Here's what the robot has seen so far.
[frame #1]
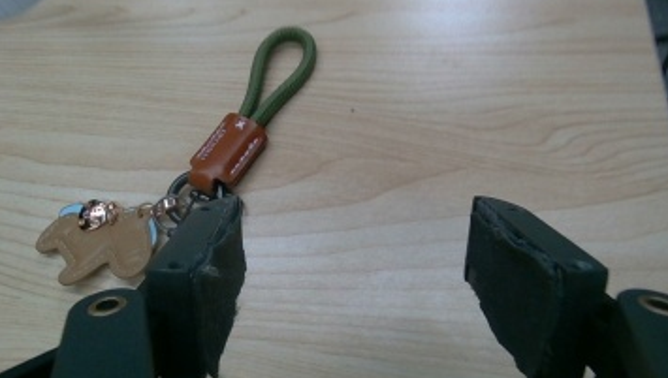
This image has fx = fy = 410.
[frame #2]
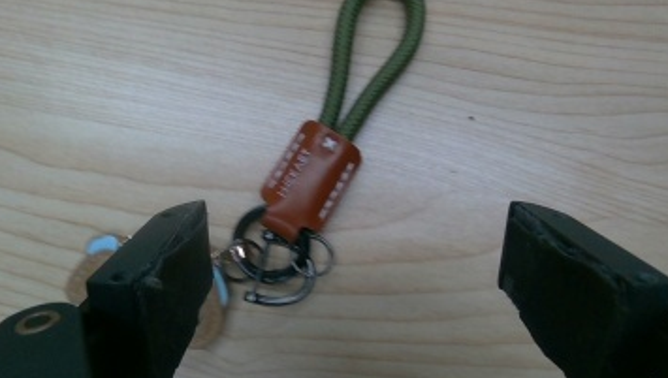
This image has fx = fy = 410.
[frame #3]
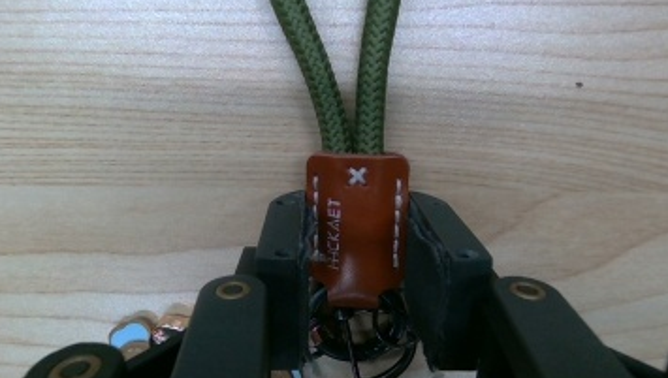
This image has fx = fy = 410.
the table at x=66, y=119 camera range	0.102 metres
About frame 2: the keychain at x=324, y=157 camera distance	0.139 metres
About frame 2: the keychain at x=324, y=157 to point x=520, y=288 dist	0.074 metres
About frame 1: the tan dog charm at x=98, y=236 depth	0.177 metres
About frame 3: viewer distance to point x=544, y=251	0.111 metres
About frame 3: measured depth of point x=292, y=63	0.100 metres
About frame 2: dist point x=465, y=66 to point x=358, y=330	0.104 metres
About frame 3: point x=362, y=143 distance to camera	0.083 metres
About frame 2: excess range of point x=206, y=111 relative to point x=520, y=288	0.064 metres
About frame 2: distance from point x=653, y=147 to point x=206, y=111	0.165 metres
